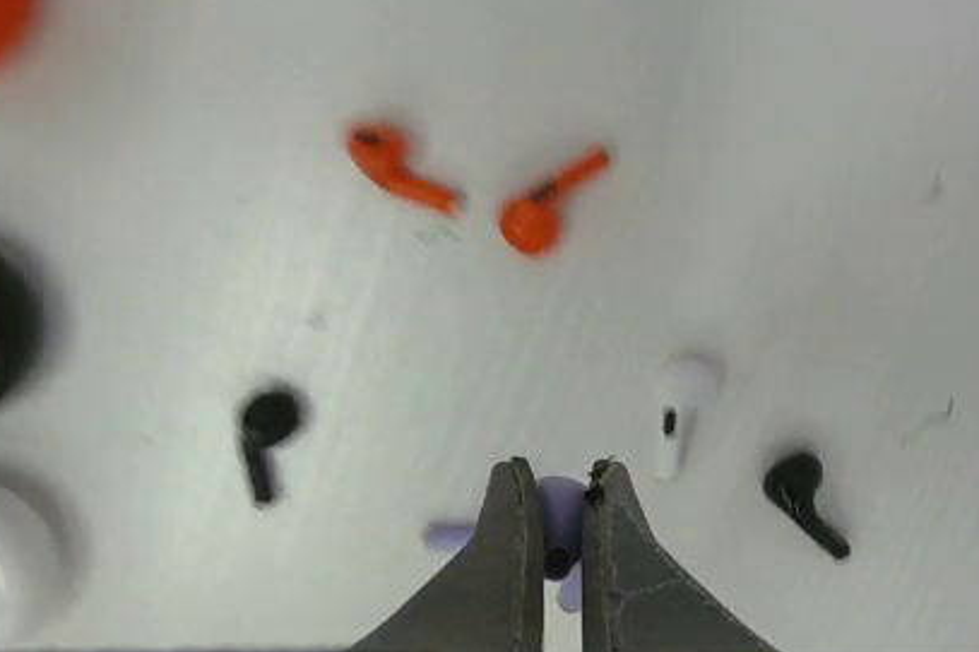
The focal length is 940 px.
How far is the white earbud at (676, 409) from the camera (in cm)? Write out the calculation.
Actual size ≈ 2.8 cm
Opposite edges: (655, 454), (702, 357)
Apparent size = √((702 − 655)² + (454 − 357)²) = 108 px
Depth = focal length × actual size / apparent size = 940 × 2.8 / 108 = 24.4 cm
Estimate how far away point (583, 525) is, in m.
0.115
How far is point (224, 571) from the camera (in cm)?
25.8
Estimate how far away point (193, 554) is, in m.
0.257
